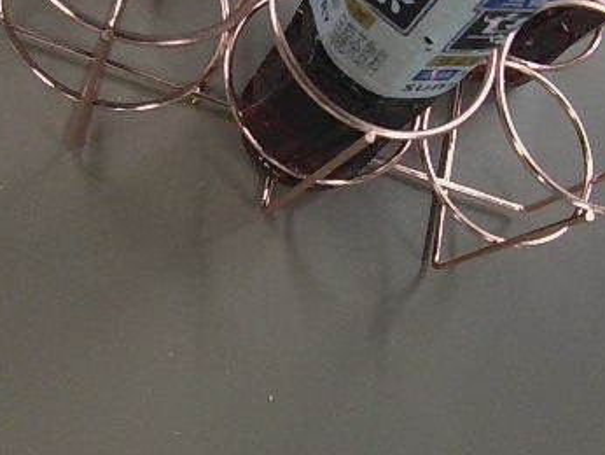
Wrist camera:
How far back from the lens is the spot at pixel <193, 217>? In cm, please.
35.7 cm.
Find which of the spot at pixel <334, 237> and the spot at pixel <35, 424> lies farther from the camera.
I think the spot at pixel <334, 237>.
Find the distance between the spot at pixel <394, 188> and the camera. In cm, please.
The depth is 39.7 cm.
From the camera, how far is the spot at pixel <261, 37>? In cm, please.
Roughly 38.7 cm.
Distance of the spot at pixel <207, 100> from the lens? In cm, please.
37.0 cm, roughly.
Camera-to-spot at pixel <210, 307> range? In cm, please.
Estimated at 35.2 cm.
